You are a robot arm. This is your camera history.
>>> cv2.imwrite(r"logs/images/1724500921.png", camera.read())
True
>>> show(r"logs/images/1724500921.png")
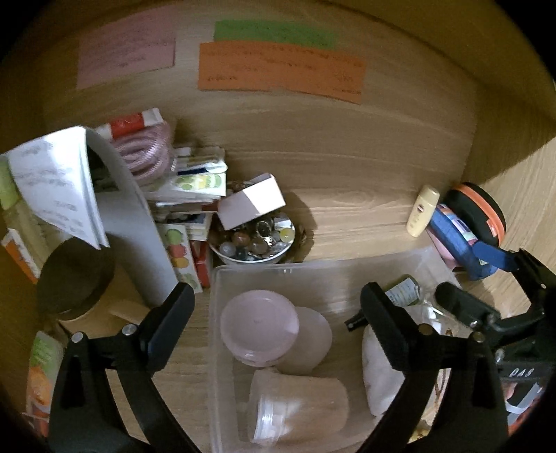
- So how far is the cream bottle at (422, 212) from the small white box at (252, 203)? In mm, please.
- My estimate is 309 millimeters.
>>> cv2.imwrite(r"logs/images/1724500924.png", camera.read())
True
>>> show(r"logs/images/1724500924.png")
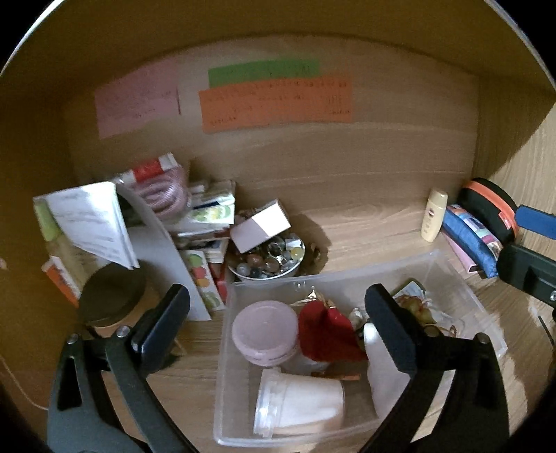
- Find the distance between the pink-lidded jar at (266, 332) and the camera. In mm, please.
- I'd estimate 163 millimeters.
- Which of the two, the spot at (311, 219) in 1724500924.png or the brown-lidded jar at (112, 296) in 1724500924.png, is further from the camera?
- I'd go with the spot at (311, 219) in 1724500924.png.
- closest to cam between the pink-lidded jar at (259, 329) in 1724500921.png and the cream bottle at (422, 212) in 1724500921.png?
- It looks like the pink-lidded jar is nearer.
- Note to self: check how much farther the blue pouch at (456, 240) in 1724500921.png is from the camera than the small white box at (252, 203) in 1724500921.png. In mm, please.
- Estimated 53 millimeters.
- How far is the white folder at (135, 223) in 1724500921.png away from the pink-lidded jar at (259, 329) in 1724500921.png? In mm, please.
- Best guess: 125 millimeters.
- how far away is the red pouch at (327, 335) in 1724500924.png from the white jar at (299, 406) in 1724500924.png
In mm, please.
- ~75 millimeters
